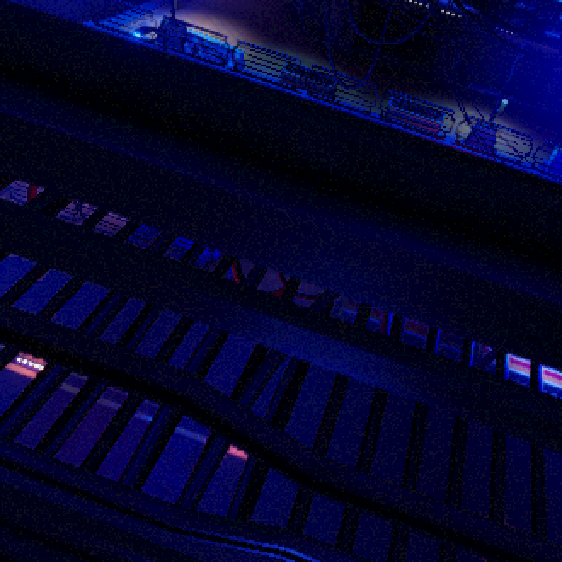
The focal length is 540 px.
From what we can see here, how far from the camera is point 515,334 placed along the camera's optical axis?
1.16 ft

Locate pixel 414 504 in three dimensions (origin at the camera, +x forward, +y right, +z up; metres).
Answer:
(0.65, 0.16, -0.26)

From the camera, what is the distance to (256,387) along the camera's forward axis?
2.02 meters

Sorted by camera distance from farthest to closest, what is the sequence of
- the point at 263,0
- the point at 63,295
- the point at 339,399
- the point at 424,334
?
the point at 263,0 > the point at 424,334 > the point at 63,295 > the point at 339,399

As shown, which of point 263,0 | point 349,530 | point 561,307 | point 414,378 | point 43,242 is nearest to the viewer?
point 561,307

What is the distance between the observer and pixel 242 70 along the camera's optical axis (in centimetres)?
2098

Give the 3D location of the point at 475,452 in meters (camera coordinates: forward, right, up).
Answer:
(16.53, 5.96, -5.08)

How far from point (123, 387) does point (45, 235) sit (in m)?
0.22

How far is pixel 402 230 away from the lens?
0.35m

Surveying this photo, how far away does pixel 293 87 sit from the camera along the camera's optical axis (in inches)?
803

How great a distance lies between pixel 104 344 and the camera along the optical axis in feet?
2.19

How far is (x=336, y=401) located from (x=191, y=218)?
1883 mm

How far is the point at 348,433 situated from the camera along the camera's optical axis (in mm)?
16482

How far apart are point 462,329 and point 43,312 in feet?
7.18

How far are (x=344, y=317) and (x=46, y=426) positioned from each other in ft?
31.2

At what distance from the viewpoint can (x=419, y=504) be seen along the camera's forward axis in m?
0.65

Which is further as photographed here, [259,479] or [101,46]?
[259,479]

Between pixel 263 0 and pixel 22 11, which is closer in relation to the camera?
pixel 22 11

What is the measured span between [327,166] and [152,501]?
0.72 meters

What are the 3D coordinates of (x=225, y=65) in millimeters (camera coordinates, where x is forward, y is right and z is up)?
(21051, -2110, 8562)

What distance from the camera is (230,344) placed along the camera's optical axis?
712 inches

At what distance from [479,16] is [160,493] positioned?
47.0 ft
